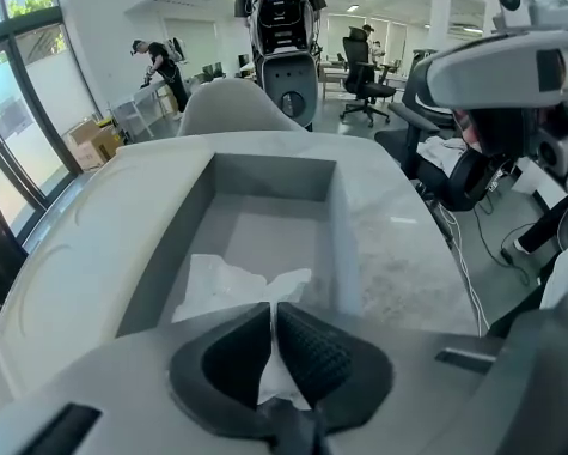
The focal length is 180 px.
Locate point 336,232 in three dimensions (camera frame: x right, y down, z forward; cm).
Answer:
(4.7, 0.5, 15.9)

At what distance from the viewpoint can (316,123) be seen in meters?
2.134

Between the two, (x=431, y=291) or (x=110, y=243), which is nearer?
(x=110, y=243)

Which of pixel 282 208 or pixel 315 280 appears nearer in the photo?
pixel 315 280

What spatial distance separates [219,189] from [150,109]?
12.197 ft

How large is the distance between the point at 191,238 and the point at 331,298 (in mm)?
136

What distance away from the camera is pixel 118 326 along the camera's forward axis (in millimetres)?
67

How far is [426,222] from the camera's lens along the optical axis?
18.4 centimetres

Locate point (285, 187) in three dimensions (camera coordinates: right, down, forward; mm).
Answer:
(2, -43, 192)

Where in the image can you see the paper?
(236,279)

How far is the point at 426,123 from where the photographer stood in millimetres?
516

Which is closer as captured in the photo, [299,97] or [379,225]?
[379,225]

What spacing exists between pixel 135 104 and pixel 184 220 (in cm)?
320.7

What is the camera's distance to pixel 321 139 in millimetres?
302

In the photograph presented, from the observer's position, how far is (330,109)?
2.466m

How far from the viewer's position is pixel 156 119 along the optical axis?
8.476 feet

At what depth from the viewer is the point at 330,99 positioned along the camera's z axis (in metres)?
2.793

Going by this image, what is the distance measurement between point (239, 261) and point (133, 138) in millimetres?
3602
